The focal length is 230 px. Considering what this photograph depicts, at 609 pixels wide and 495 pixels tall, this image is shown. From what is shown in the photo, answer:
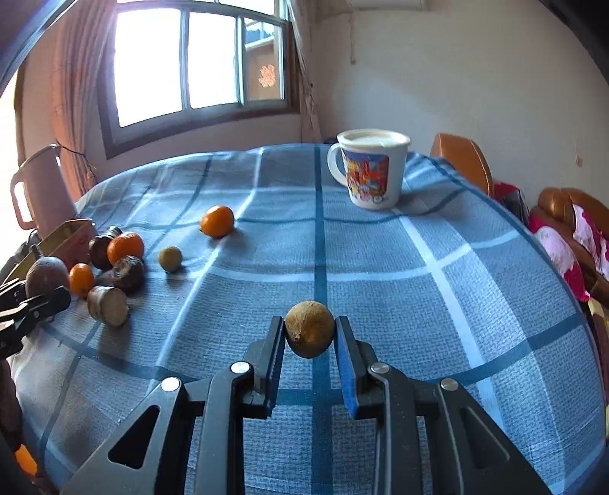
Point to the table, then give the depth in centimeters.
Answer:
(418, 304), 16.4 centimeters

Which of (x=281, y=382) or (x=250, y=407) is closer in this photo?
(x=250, y=407)

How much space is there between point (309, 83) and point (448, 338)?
2.498m

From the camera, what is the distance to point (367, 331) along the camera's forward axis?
0.497ft

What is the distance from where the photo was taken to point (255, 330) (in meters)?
0.156

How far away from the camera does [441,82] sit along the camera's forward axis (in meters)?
1.388

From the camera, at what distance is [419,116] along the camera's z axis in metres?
1.720

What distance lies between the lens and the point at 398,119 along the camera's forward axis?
1.847m

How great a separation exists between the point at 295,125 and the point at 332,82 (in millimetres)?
655

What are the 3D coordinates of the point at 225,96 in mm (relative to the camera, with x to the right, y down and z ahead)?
(-636, -1288, 1404)

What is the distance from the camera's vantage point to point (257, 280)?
19.6 cm

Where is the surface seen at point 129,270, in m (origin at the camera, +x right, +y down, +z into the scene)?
(-0.170, 0.008, 0.176)

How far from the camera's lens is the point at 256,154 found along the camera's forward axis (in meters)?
0.389

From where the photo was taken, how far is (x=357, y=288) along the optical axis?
18.6cm

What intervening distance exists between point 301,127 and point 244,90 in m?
0.800

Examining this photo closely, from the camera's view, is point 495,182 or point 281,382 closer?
point 281,382

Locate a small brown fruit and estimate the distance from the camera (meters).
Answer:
(309, 334), 0.102 meters
